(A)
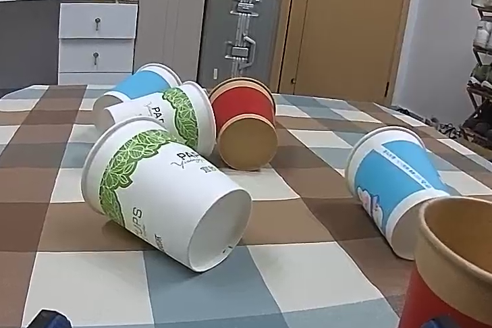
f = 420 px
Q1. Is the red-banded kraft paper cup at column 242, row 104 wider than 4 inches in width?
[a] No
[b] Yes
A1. a

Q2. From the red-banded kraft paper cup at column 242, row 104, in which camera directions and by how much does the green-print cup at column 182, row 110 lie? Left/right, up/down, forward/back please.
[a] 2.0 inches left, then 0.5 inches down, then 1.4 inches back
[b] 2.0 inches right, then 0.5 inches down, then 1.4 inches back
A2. a

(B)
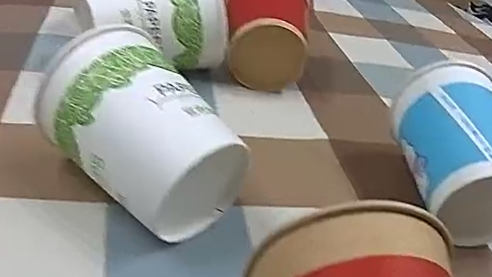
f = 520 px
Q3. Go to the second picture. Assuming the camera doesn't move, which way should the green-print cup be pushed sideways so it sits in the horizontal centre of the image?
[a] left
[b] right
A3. b

